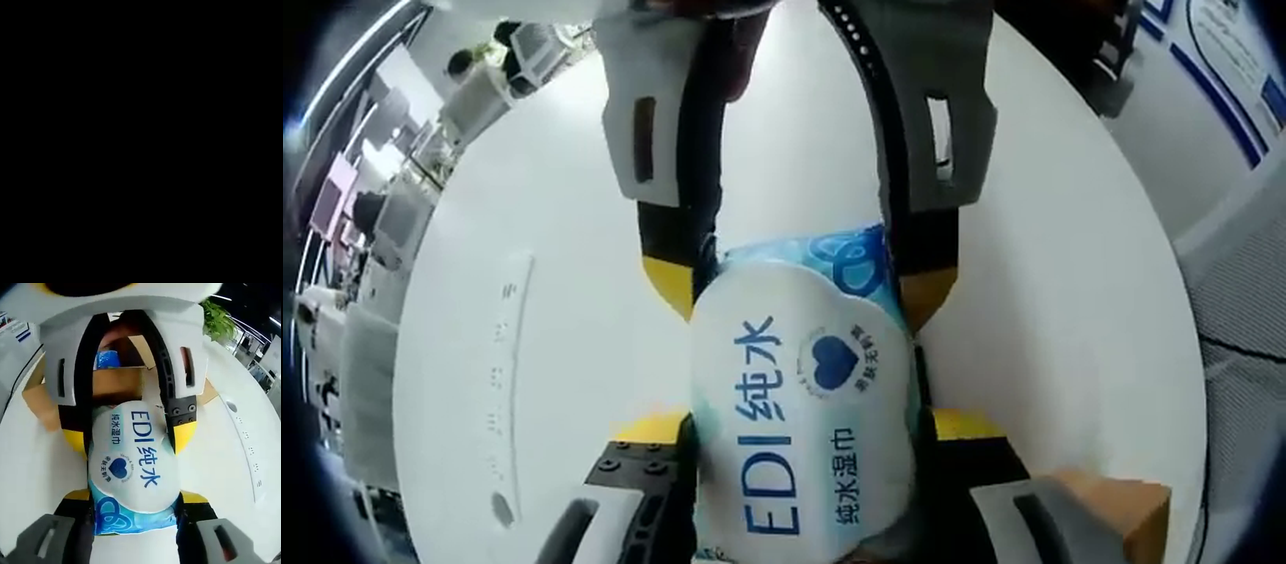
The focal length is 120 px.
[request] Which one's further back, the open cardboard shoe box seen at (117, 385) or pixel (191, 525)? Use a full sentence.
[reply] Seen from the camera, of the open cardboard shoe box seen at (117, 385) and pixel (191, 525) the further one is the open cardboard shoe box seen at (117, 385).
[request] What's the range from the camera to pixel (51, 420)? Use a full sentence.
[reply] In camera coordinates, pixel (51, 420) has a depth of 144 mm.
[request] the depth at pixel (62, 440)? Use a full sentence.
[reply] From the lens, pixel (62, 440) is about 158 mm away.
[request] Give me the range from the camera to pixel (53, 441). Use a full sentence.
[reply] Along the camera's viewing axis, pixel (53, 441) is 154 mm out.
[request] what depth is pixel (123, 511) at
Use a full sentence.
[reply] The distance from the camera to pixel (123, 511) comes out to 75 mm.
